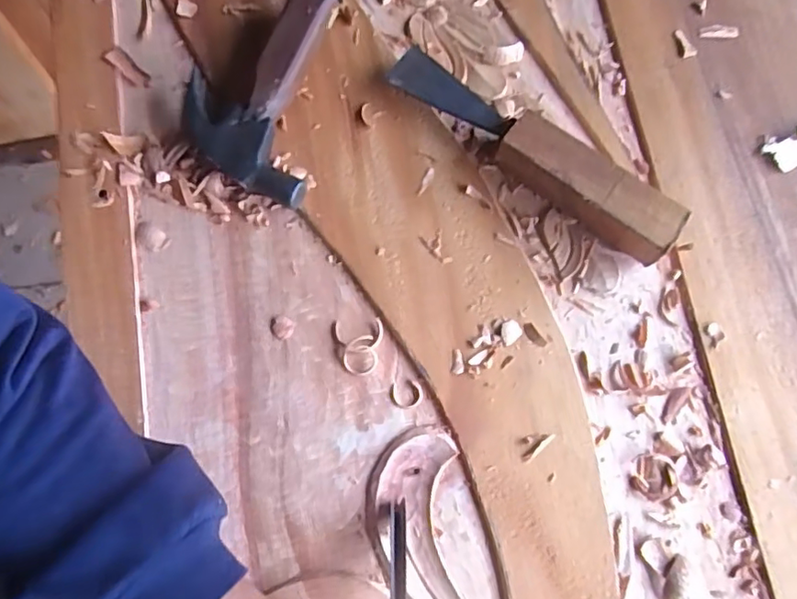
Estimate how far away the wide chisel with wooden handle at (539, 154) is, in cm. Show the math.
Edge pixels: (397, 62), (673, 244)
Physical size ≈ 22.6 cm
Size in the image = √((673 - 397)² + (244 - 62)²) = 331 px
Focal length ≈ 580 px
Depth = focal length × physical size / size in the image = 580 × 22.6 / 331 = 39.6 cm
